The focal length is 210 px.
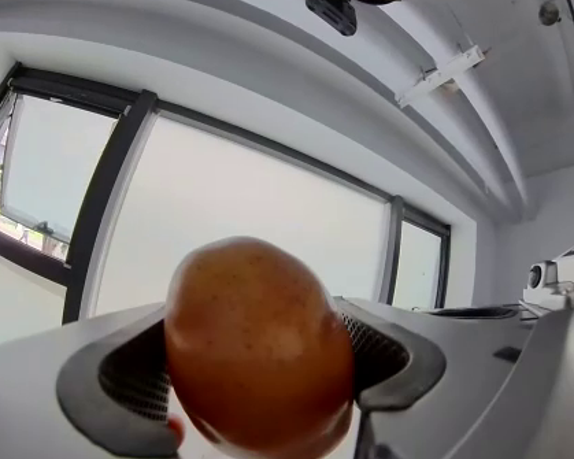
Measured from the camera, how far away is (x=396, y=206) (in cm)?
140.5

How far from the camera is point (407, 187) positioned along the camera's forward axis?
3.993ft

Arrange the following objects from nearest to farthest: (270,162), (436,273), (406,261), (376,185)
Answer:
(270,162) → (376,185) → (406,261) → (436,273)

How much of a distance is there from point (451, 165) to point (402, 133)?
1.801 feet

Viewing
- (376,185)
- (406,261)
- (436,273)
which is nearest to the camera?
(376,185)

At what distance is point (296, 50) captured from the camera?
670 millimetres

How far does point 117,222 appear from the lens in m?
0.72

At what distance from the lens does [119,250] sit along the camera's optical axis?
72.5 cm

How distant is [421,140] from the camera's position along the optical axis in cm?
109.5

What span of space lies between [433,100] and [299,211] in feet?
2.85

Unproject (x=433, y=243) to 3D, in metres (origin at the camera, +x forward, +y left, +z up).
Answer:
(1.727, -1.325, -0.153)

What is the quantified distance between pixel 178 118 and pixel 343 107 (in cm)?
78.6

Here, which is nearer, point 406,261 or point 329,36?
point 329,36

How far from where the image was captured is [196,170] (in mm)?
881

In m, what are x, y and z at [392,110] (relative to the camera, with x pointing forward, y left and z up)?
(0.918, -0.562, 0.593)

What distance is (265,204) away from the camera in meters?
1.04

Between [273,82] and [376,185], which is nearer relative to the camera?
[273,82]

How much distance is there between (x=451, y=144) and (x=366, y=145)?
68.9cm

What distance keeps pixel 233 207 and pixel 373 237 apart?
973 millimetres

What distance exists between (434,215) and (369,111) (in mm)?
1176

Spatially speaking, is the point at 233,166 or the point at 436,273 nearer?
the point at 233,166

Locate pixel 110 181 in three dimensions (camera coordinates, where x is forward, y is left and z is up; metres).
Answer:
(0.633, 0.697, 0.173)

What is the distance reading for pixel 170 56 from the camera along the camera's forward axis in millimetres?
512
